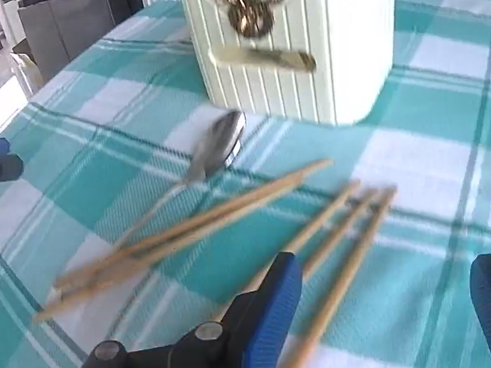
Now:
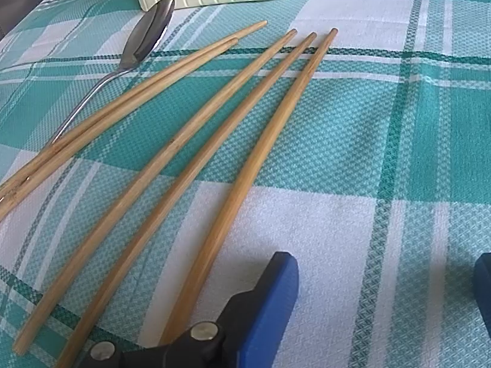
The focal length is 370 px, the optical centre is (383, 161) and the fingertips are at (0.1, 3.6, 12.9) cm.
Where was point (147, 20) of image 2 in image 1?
[218, 131]
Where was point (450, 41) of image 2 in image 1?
out of view
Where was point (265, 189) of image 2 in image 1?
[328, 348]
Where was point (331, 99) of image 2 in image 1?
[387, 269]
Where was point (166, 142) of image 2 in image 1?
[242, 282]
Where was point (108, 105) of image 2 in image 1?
[182, 221]
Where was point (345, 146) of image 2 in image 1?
[394, 319]
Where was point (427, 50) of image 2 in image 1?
[475, 220]
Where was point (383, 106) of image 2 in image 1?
[429, 283]
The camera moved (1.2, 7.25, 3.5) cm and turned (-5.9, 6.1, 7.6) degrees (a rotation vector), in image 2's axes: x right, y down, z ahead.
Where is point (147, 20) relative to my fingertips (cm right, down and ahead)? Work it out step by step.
Same point in image 1: (218, 131)
Lens distortion: too large to triangulate
Depth by eye ~ 20.9 cm
Right of the camera ~ -16.8 cm
Down from the camera ~ -10.1 cm
From the fingertips = (right, down, depth) - fingertips = (-16.8, -10.1, 20.9) - (0.1, 3.6, 12.9) = (-16.9, -13.7, 8.0) cm
Between the fingers? no
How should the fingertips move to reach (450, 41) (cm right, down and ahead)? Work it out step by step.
Same point in image 1: out of view, so can't triangulate
Depth by eye ~ 21.3 cm
Right of the camera ~ 4.0 cm
Down from the camera ~ -7.3 cm
From the fingertips = (right, down, depth) - fingertips = (4.0, -7.3, 21.3) - (0.1, 3.6, 12.9) = (3.9, -10.9, 8.4) cm
Between the fingers? no
